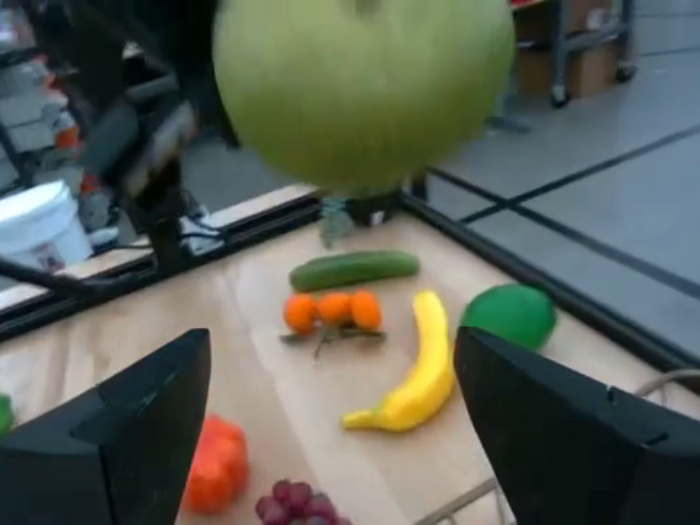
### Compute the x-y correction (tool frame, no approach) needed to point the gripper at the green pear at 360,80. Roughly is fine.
8 millimeters to the right and 57 millimeters up

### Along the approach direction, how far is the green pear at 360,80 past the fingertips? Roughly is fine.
about 28 millimeters

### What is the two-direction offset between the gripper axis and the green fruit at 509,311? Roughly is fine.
187 millimeters to the right and 129 millimeters down

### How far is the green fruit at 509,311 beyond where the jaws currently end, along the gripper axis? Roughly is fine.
about 279 millimeters

